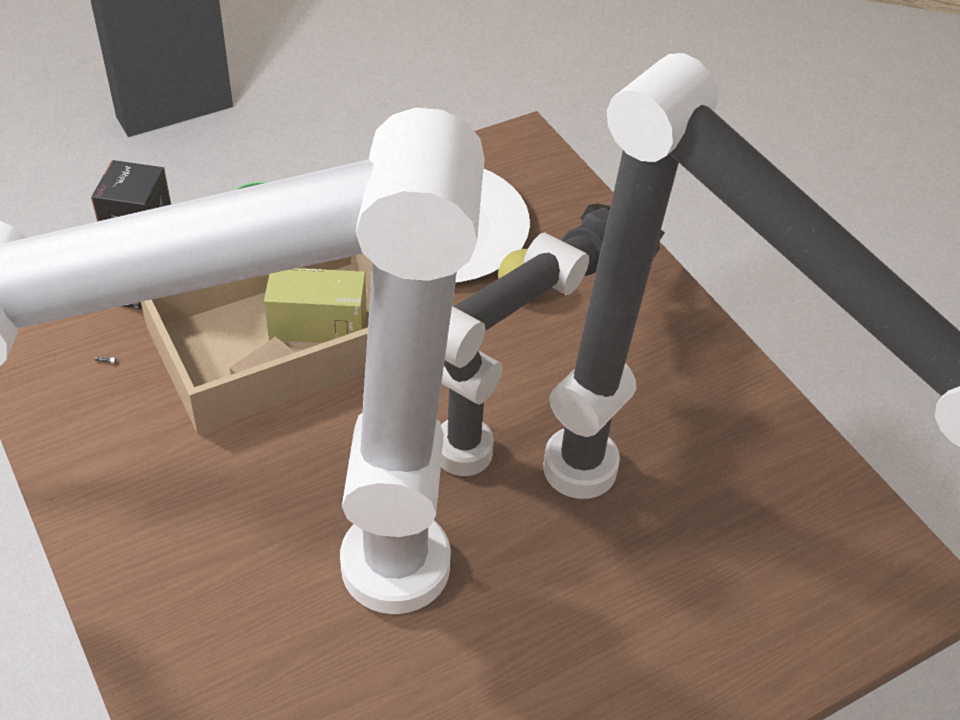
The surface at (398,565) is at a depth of 1.34m.
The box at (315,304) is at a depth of 1.57m.
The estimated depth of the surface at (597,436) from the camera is 1.42m.
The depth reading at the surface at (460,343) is 1.27m.
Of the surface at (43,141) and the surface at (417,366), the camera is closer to the surface at (417,366).
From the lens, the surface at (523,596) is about 1.39m away.
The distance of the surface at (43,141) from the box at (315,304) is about 2.04m.
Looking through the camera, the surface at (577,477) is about 1.46m away.
